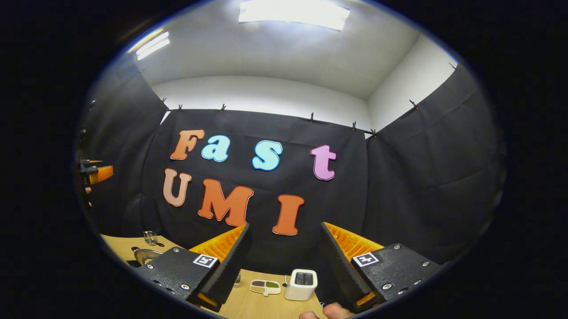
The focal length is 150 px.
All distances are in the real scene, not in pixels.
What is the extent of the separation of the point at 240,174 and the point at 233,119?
0.517 m

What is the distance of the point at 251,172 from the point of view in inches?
37.13

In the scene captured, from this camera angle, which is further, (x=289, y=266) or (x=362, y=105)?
(x=362, y=105)

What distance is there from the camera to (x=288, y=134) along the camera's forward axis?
1041 mm

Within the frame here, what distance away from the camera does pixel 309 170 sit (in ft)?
3.153

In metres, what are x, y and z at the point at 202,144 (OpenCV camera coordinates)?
(-0.588, -0.245, 0.968)

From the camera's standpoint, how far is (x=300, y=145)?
1.010m

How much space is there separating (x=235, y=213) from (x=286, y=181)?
1.309 ft

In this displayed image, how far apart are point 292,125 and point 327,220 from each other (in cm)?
82.1

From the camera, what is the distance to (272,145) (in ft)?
3.283

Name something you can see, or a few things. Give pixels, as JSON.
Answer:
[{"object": "small divided dish", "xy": [265, 286]}, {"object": "white box", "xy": [301, 284]}]

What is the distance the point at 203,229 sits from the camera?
0.831 meters

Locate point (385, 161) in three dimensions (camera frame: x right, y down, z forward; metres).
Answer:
(0.776, -0.100, 0.880)

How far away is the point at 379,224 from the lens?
0.775 meters

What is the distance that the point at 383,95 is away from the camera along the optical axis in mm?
1715

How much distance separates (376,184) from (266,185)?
0.796 meters

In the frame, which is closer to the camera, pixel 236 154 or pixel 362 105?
pixel 236 154
